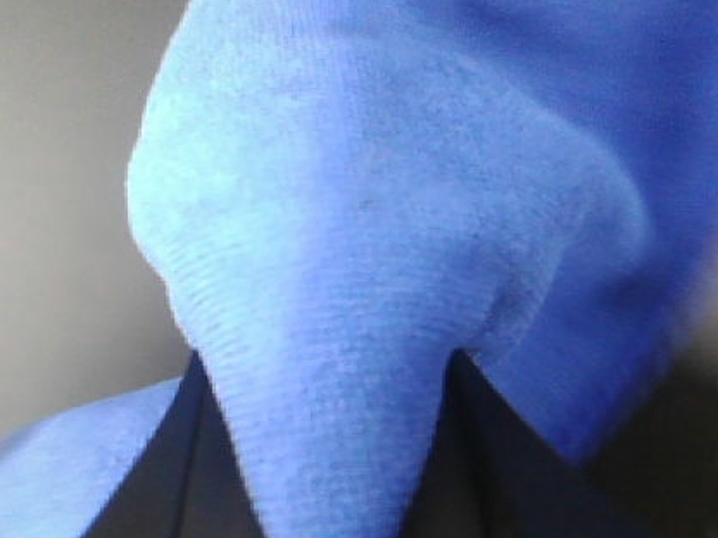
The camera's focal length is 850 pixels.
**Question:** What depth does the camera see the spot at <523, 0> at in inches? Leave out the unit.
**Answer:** 7.0

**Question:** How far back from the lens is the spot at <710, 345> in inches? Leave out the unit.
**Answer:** 6.2

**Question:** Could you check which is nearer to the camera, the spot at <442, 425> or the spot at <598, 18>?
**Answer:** spot at <442, 425>

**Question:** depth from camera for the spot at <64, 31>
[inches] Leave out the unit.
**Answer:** 7.5

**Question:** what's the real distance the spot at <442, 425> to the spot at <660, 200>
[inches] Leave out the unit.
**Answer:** 5.2

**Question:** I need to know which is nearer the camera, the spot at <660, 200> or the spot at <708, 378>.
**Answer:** spot at <708, 378>

